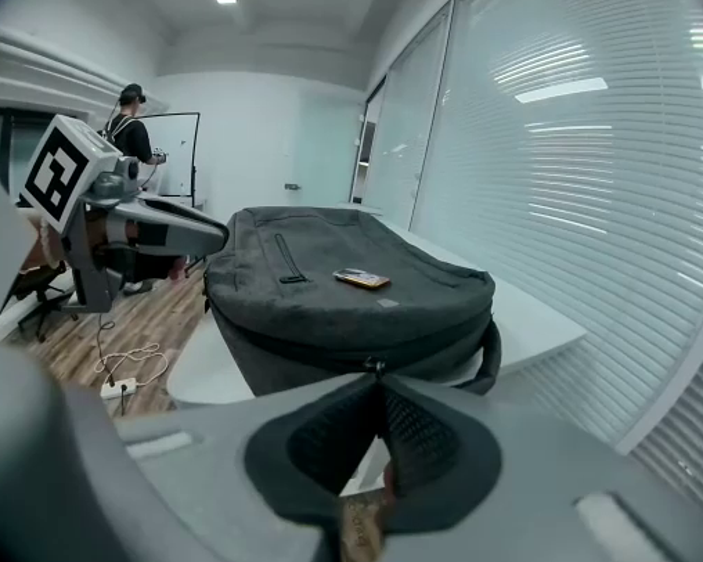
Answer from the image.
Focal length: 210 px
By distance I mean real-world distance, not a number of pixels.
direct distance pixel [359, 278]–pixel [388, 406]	18.1 centimeters.
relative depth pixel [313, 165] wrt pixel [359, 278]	237.4 centimeters.
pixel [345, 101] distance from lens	234.7 centimeters.
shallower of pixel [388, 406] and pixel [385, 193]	Pixel [388, 406].
